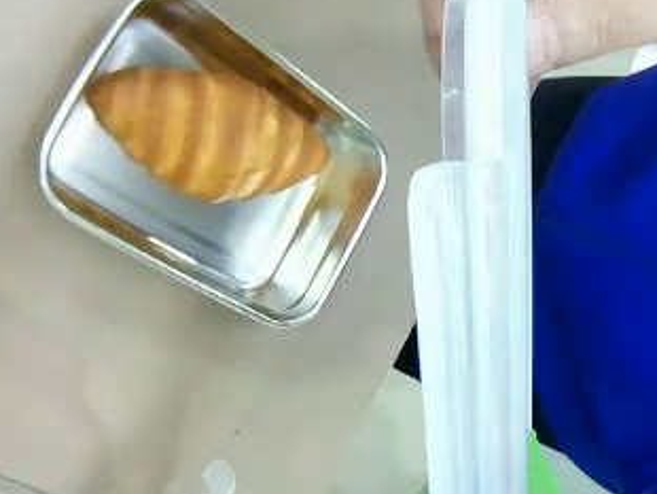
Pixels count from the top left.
Query: How wide must the gripper open to fit around the croissant located at (x=210, y=132) (inches)?
Result: 2.8 inches.
Query: Tell me which of the container located at (x=265, y=255) and the croissant located at (x=210, y=132) sits nearer to the lens.
Result: The croissant.
Query: How much is the distance from the croissant located at (x=210, y=132) to the container located at (x=265, y=255) (inches)?
Result: 4.0 inches.
